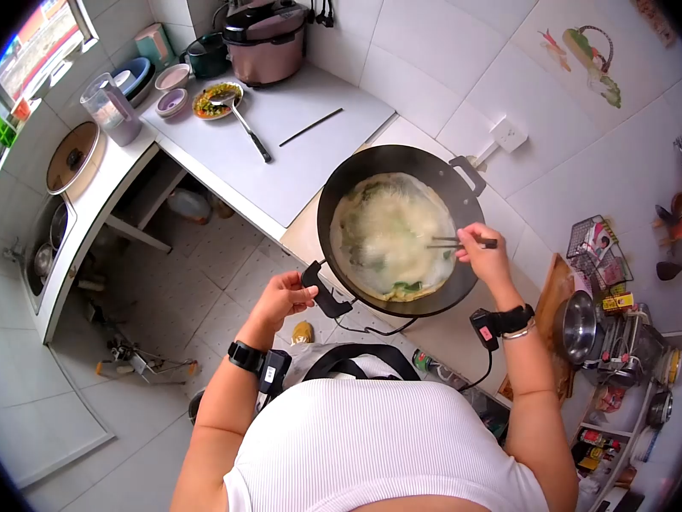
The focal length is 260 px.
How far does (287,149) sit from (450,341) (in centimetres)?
69.3

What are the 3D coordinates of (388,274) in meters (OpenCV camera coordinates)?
(0.098, 0.038, 0.531)

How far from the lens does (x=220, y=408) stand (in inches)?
11.57

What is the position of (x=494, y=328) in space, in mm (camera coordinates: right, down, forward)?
(233, 110, 338)

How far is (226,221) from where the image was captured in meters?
1.332

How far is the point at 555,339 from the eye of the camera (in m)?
0.613

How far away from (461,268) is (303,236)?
15.17 inches

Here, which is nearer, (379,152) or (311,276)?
(311,276)

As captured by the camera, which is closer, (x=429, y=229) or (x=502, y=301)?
(x=502, y=301)

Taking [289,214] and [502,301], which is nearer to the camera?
[502,301]

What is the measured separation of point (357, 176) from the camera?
605 millimetres

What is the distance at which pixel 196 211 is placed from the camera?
3.857 ft

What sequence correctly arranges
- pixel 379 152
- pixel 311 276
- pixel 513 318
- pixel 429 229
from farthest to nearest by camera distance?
1. pixel 379 152
2. pixel 429 229
3. pixel 311 276
4. pixel 513 318

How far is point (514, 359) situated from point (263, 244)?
1225mm

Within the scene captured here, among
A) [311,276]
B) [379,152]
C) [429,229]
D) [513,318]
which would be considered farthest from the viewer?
[379,152]

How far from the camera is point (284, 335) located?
1244 mm

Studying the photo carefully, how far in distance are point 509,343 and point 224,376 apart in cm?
43.5

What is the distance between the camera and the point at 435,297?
1.750ft

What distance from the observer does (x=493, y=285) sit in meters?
0.346

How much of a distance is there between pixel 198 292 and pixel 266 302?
1075mm

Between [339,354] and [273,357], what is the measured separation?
0.110 metres

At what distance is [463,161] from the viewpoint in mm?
520

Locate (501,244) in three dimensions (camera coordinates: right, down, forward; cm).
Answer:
(24.9, -2.0, 35.1)
